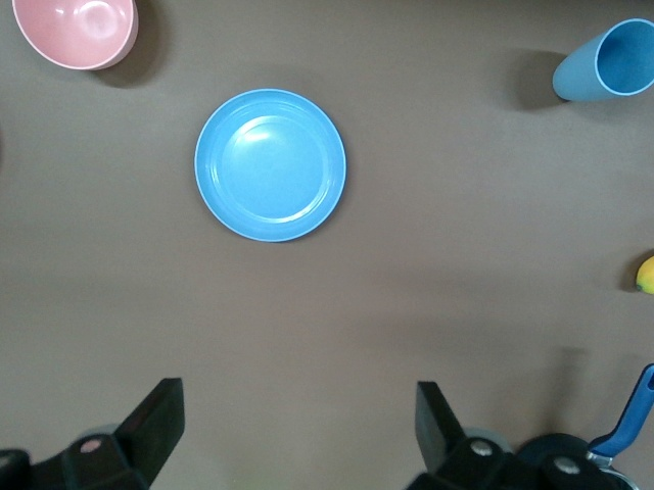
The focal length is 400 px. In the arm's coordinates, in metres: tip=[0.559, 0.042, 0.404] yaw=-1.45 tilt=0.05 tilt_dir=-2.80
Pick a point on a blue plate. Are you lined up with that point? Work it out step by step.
Blue plate: at (269, 152)
Where the gripper would land: (316, 242)
Offset right in the picture: about -0.060 m
Offset up in the picture: about 0.125 m
Picture right, in the arm's axes = (cos(yaw), sin(yaw)) = (cos(-1.45), sin(-1.45)) = (0.121, -0.993)
Picture up, in the arm's axes = (-sin(yaw), cos(yaw)) = (0.993, 0.121)
Move = offset right * picture right + offset up * picture up = -0.060 * (0.121, -0.993) + 0.125 * (0.993, 0.121) = (0.117, 0.075) m
New position = tip + move = (0.559, 0.042) + (0.117, 0.075) = (0.676, 0.117) m
Distance to move = sqrt(0.117^2 + 0.075^2) = 0.139 m
Lined up (within 0.02 m)? 0.139 >= 0.02, so no
